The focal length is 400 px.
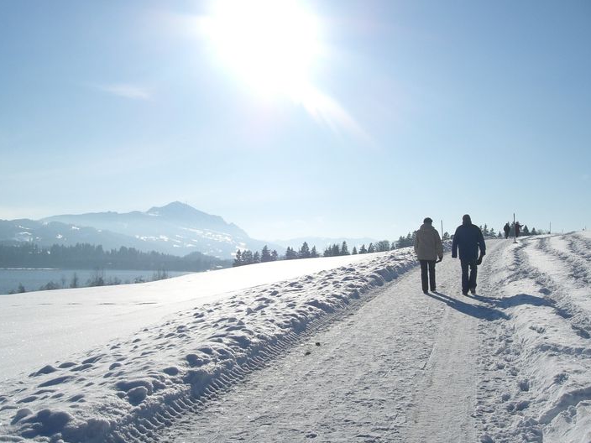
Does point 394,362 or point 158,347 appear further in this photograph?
point 158,347

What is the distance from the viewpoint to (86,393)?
516 centimetres

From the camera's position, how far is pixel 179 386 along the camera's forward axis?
17.7 ft

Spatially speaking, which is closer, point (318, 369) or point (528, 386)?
point (528, 386)

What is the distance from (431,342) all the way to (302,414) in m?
3.39

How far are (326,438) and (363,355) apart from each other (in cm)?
271

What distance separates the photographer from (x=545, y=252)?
20.4 metres

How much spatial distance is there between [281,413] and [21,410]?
306 cm

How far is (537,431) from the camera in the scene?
3.97m

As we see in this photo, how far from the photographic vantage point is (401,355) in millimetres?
6465

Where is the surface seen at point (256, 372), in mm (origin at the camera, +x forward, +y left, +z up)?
(6238, 607, -2348)

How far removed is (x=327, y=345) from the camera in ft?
24.3

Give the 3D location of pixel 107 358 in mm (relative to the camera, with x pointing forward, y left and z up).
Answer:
(7237, 3410, -2490)

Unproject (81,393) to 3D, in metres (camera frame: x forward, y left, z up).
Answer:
(5.17, 2.77, -2.22)

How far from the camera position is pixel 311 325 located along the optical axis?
8.96 m

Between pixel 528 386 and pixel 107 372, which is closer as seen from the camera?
pixel 528 386

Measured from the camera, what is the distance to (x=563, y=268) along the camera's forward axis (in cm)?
1386

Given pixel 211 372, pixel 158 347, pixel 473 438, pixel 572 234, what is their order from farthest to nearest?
pixel 572 234 → pixel 158 347 → pixel 211 372 → pixel 473 438

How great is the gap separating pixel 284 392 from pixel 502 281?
10.6 m

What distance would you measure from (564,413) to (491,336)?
3353mm

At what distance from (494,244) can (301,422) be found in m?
30.9

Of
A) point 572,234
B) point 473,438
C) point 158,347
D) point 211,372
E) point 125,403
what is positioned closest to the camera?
point 473,438

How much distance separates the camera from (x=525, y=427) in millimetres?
4051
